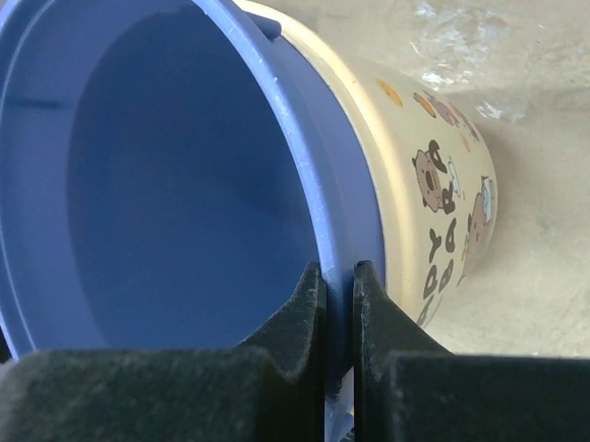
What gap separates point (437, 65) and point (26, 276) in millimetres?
389

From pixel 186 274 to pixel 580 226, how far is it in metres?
0.32

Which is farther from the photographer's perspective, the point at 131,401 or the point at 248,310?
the point at 248,310

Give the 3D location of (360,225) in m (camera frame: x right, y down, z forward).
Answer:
(0.021, 0.001, 0.140)

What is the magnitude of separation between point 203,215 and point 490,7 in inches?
13.06

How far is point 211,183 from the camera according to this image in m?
0.29

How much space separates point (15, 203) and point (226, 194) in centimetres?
11.6

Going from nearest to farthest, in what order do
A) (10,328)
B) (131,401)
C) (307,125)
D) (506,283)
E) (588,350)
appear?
(131,401) < (307,125) < (10,328) < (588,350) < (506,283)

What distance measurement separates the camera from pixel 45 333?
0.896 feet

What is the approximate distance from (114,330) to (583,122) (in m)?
0.39

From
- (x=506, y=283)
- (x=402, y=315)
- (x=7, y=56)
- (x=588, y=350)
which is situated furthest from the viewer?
(x=506, y=283)

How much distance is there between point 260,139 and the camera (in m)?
0.27

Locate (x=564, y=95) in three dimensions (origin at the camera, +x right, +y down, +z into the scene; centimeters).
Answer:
(23.3, -11.0, 35.9)

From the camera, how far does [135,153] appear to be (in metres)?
0.28

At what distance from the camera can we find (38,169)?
0.874ft

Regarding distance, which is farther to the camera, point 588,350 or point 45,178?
point 588,350

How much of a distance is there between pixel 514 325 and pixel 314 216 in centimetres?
34.3

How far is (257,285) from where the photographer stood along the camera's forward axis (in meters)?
0.29

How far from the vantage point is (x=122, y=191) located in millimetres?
284

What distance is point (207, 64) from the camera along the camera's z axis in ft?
0.76

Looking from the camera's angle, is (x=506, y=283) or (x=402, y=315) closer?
(x=402, y=315)

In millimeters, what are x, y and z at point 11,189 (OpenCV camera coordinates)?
(-157, -18, 263)

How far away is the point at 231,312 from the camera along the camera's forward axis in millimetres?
289
